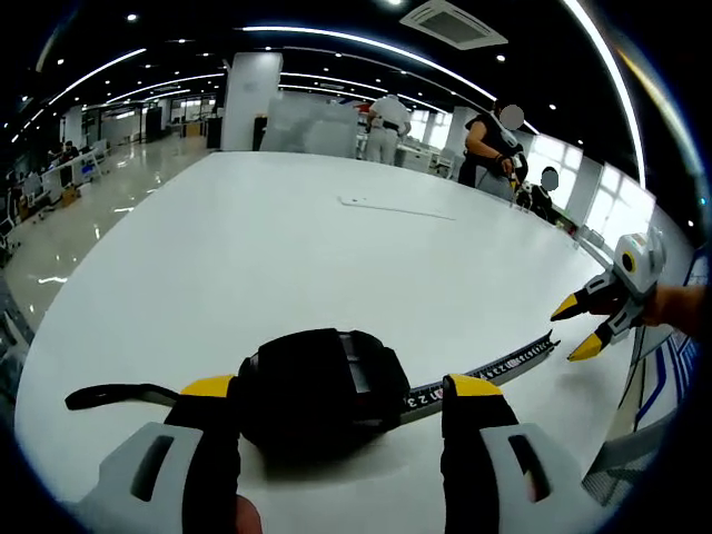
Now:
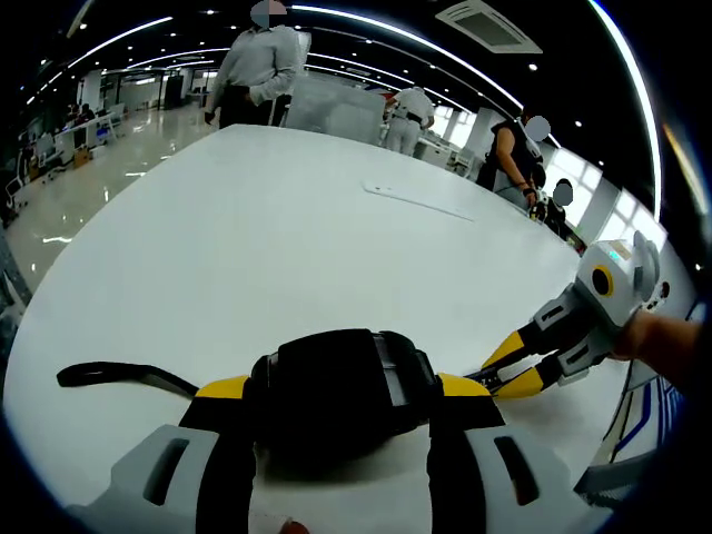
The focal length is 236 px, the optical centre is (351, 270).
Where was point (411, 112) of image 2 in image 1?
[387, 121]
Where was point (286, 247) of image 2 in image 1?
[268, 266]
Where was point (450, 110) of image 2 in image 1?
[426, 114]
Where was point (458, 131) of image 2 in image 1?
[437, 133]
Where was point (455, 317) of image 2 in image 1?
[439, 315]
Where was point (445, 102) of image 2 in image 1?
[420, 106]
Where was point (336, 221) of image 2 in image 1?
[316, 237]
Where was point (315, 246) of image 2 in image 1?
[296, 263]
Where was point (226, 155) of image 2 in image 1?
[208, 184]
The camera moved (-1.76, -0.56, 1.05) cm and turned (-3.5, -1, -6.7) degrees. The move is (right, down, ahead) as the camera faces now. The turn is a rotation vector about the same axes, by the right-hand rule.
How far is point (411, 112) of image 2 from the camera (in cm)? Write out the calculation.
In image 1: (387, 121)
Lens distortion: too large to triangulate
Depth ≈ 209.0 cm
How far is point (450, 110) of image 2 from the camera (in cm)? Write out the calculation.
In image 1: (426, 114)
Lens distortion: too large to triangulate
Depth ≈ 514.1 cm
